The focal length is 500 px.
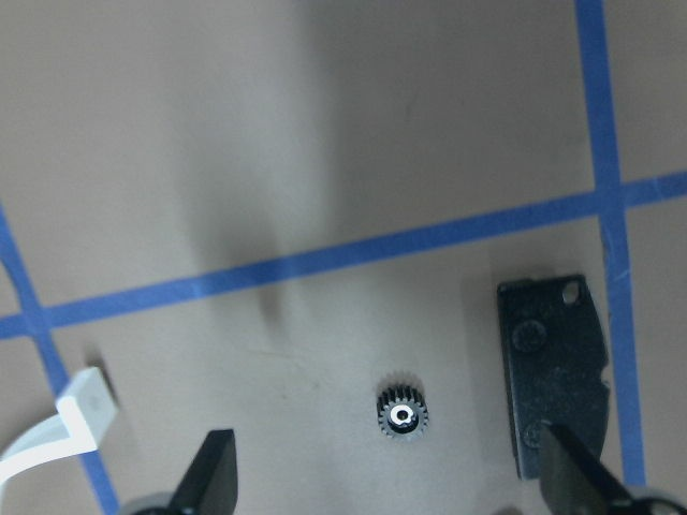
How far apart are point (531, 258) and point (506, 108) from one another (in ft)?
0.202

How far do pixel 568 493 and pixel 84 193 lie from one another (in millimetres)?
201

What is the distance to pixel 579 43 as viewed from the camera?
18.7 centimetres

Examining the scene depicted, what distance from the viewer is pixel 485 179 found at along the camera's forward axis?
0.200m

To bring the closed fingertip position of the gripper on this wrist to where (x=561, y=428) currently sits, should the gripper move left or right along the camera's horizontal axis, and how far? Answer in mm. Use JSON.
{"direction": "right", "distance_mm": 48}

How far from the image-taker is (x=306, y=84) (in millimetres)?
193

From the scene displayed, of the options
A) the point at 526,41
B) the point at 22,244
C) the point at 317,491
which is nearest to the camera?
the point at 526,41

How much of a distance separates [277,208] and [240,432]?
0.348 ft

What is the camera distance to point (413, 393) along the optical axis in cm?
22.1

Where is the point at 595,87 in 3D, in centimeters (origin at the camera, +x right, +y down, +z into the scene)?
(9.6, -6.6, 19.1)

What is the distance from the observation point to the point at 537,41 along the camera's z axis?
187 mm

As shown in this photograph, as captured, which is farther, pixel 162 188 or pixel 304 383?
pixel 304 383

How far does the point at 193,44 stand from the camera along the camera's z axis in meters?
0.189

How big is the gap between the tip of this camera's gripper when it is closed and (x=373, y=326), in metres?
0.063

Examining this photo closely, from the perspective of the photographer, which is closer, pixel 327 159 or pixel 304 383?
pixel 327 159

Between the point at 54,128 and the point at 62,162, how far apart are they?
14 millimetres

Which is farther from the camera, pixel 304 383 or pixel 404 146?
pixel 304 383

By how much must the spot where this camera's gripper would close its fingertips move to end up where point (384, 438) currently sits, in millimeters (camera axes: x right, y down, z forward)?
(5, 25, 69)

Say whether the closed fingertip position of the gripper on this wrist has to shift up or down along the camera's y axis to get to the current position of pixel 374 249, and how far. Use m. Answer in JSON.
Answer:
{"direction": "up", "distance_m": 0.062}

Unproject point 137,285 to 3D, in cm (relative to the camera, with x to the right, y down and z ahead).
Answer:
(-8.9, 1.1, 21.3)

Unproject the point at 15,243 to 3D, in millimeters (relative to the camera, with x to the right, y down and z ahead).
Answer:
(-140, -7, 209)

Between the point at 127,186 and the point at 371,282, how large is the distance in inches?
4.26

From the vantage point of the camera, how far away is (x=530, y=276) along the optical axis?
0.210 metres

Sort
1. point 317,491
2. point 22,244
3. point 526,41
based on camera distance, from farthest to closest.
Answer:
point 317,491
point 22,244
point 526,41

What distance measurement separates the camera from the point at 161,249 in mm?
209

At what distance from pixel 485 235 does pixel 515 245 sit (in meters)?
0.013

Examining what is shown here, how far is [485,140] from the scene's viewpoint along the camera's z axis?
0.196 meters
